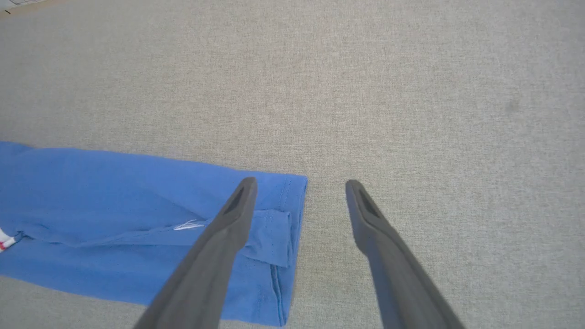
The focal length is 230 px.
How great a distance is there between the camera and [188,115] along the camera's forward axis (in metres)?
0.228

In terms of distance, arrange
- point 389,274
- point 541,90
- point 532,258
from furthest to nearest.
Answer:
point 541,90
point 532,258
point 389,274

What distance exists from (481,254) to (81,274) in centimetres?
34.7

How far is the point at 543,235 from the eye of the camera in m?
0.165

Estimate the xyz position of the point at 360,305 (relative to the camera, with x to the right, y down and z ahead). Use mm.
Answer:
(53, 111, 174)

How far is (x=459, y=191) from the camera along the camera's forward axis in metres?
0.180

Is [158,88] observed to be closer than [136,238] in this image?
No

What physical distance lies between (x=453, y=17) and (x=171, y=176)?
0.310 metres

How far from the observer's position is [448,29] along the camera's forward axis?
213mm

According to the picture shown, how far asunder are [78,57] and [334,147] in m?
0.350

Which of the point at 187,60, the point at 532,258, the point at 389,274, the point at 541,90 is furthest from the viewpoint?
the point at 187,60

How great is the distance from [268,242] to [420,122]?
0.163 m

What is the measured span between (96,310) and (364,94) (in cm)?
33.1

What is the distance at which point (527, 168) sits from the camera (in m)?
0.177

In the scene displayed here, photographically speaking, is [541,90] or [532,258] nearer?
[532,258]

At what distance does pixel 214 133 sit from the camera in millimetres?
219

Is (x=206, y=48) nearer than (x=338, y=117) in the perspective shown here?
No

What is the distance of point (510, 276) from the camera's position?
164mm

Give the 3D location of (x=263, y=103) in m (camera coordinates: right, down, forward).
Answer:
(-0.029, -0.058, 0.218)

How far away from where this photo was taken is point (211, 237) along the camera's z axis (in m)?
0.070

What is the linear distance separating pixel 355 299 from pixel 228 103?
0.677ft

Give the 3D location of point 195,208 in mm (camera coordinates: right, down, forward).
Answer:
(-83, 38, 192)

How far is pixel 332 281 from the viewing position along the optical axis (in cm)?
18.0
